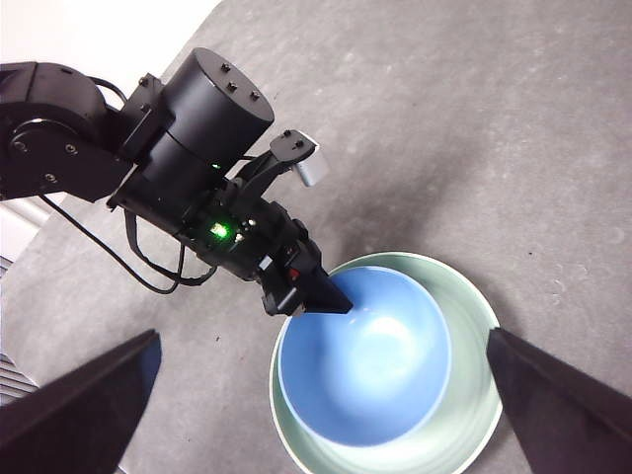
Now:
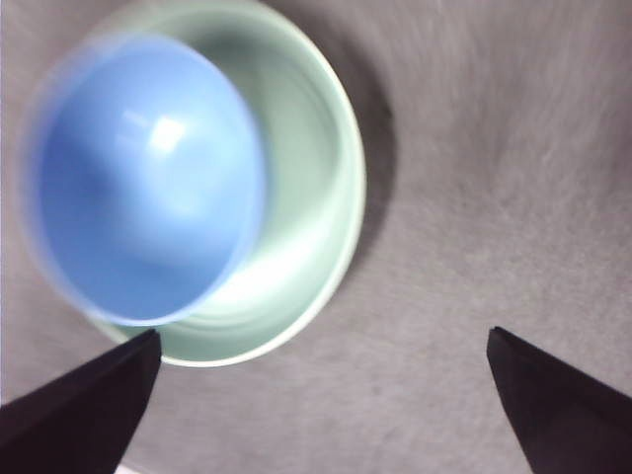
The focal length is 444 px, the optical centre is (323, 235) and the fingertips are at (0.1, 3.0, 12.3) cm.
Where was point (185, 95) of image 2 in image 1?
[397, 307]
